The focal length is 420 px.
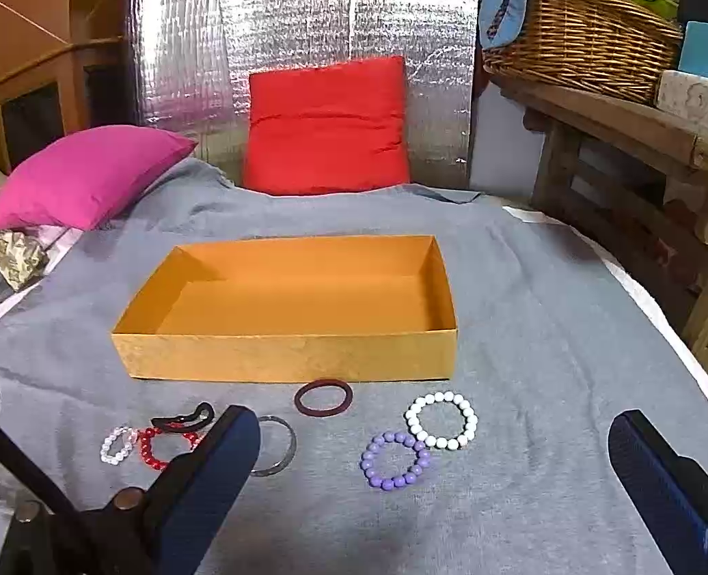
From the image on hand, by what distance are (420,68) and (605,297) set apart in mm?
809

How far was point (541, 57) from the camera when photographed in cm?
63.9

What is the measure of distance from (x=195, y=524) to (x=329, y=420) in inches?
11.99

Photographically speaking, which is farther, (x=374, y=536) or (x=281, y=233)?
(x=281, y=233)

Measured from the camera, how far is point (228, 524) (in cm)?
28.5

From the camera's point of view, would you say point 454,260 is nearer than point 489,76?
Yes

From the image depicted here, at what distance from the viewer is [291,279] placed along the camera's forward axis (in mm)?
578

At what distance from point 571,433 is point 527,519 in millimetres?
101

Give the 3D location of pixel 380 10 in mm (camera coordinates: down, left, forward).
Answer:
(-724, -37, 930)

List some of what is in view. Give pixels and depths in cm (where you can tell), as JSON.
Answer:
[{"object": "dark red bangle", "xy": [324, 397]}, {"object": "red bead bracelet", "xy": [165, 446]}, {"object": "empty orange box", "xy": [288, 349], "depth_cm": 38.8}, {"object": "pale pink-white bead bracelet", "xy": [117, 444]}, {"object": "clear bangle", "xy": [278, 446]}, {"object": "white bead bracelet", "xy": [442, 421]}]

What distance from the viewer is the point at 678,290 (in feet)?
2.08

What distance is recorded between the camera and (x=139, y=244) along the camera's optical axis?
703 millimetres

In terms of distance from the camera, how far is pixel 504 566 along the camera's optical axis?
24.0 cm

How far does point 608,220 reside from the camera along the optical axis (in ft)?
2.92

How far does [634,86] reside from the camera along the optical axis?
586 millimetres

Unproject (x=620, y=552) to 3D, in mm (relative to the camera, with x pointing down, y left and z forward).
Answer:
(210, -194, 227)

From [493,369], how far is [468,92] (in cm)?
88.7

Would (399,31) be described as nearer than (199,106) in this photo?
Yes
